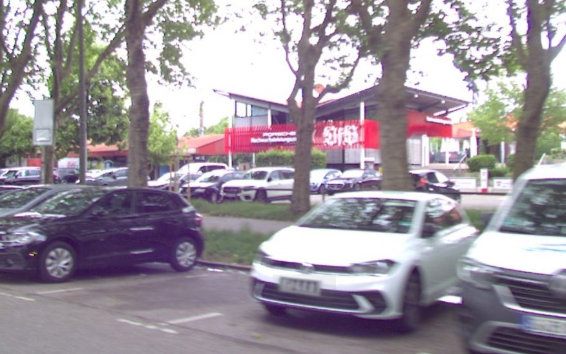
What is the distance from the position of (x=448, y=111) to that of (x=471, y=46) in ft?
122

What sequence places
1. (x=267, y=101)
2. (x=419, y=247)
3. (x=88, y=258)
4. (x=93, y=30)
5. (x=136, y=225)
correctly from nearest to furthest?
(x=419, y=247), (x=88, y=258), (x=136, y=225), (x=93, y=30), (x=267, y=101)

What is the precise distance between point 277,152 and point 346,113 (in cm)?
626

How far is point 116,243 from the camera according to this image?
990cm

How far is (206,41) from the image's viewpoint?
31881 millimetres

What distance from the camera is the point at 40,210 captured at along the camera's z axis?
1045 cm

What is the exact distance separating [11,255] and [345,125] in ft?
125

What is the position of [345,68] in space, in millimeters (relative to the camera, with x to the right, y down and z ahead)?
(2254, -3876, 23832)

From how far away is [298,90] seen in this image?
20.2 metres

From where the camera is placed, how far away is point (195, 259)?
11264mm

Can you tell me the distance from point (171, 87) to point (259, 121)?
2677 cm

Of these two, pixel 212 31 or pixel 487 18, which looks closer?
pixel 487 18

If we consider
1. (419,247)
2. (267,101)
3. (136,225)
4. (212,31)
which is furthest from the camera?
(267,101)

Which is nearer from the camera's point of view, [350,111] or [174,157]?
[174,157]

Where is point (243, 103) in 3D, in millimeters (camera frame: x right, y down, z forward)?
(-3207, -5768, 51493)

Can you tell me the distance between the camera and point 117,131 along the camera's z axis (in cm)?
6033

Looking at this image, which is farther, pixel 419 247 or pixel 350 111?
pixel 350 111

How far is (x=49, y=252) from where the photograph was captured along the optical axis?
8909 mm

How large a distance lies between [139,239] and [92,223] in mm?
844

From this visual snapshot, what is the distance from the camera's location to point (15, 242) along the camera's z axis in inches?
347

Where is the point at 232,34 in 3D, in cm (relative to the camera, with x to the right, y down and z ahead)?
(-219, -597, 2760)

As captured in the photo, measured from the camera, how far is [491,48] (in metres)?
24.9

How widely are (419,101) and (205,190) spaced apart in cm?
2992
